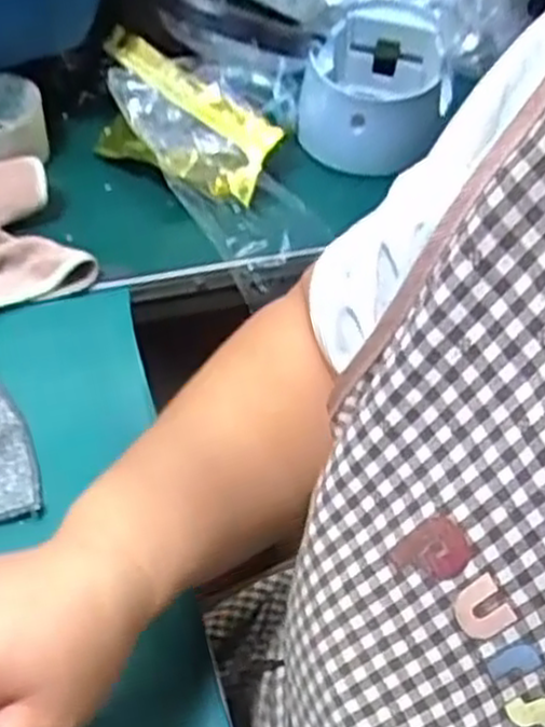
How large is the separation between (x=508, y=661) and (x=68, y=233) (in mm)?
446

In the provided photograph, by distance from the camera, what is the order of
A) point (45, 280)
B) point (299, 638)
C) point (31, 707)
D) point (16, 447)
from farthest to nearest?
point (45, 280) → point (16, 447) → point (299, 638) → point (31, 707)

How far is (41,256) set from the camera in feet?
1.888

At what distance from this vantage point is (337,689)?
30.6cm

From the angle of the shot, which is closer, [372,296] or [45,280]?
[372,296]

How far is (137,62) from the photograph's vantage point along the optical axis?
670 millimetres

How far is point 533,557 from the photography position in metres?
0.268

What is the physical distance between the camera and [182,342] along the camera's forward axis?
67.2cm

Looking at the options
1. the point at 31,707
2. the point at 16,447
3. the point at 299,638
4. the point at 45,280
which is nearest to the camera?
the point at 31,707

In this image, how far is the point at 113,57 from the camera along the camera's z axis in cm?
69.2

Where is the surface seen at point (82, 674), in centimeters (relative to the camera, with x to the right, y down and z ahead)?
(-7.1, 11.5, 28.2)

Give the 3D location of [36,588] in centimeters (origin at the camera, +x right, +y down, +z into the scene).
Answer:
(-9.1, 8.6, 29.5)

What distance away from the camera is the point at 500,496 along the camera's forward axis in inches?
10.94

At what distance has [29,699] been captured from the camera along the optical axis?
0.269m

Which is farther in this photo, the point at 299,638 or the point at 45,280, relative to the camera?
the point at 45,280

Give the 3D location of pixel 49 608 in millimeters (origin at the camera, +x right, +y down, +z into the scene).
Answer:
(-84, 91, 287)

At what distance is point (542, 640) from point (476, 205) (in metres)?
0.143

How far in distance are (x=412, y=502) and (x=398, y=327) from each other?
6.6 cm

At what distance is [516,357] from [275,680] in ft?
0.755

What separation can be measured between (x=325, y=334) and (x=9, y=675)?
8.11 inches

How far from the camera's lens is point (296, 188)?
0.656 metres
